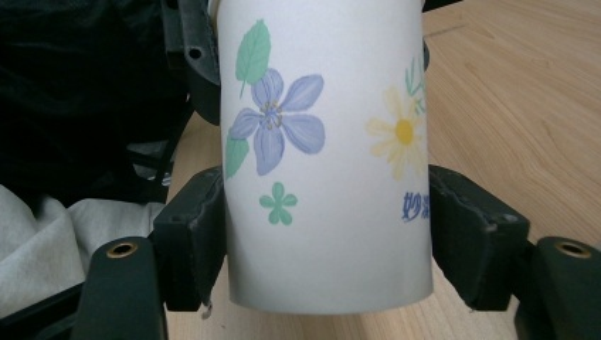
Give me the range from the camera to the surface at (379, 81).
2.8 inches
Now determine: the surface at (81, 191) or the surface at (330, 228), which is farther from the camera?
the surface at (81, 191)
What's the distance to the surface at (131, 95) from the camera position?
12.4 inches
What's the depth of the surface at (288, 29) in this frame?
2.8 inches
How far does the camera sit from the surface at (114, 261)?
2.4 inches
What depth would a depth sensor at the camera report for the surface at (85, 24)?
10.0 inches
What's the distance between the surface at (131, 95) and the surface at (288, 29)?
11.8 inches
The surface at (379, 81) to the surface at (81, 191), how far?
14.9 inches
